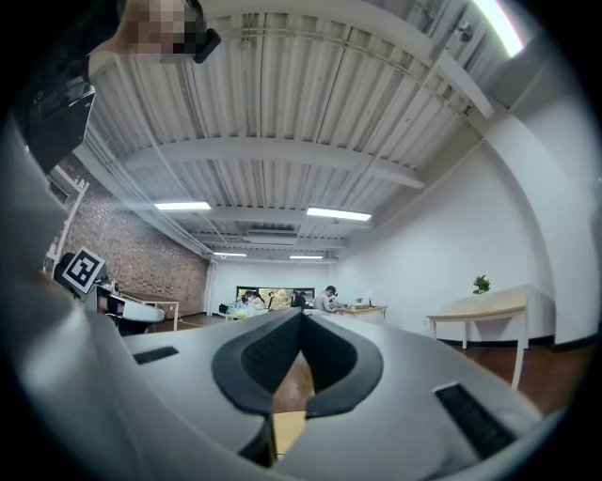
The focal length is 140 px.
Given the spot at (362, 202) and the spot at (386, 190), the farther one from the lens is the spot at (362, 202).
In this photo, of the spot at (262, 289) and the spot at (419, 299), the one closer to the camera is the spot at (419, 299).
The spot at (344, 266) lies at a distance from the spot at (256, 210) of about 11.5 feet.
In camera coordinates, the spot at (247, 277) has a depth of 16.9 feet.
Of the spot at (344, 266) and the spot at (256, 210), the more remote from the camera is the spot at (344, 266).
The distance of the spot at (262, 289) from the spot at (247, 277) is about 2.4 feet.
